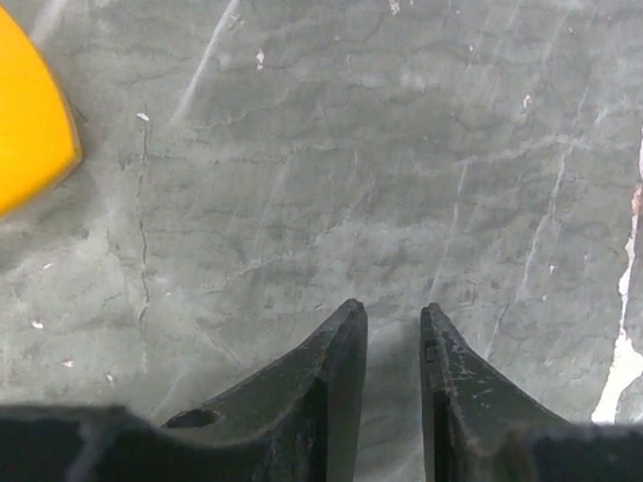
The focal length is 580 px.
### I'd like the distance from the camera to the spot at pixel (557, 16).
Maybe 16.3 centimetres.

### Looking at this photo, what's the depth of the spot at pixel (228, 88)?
Around 14.1 centimetres.

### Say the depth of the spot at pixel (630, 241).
17.8 centimetres from the camera.

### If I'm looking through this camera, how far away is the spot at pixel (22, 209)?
I'd estimate 13.2 centimetres.

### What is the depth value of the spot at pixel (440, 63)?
Depth: 15.4 centimetres.

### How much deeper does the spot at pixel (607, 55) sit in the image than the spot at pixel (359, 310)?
Depth difference is 3.1 centimetres.

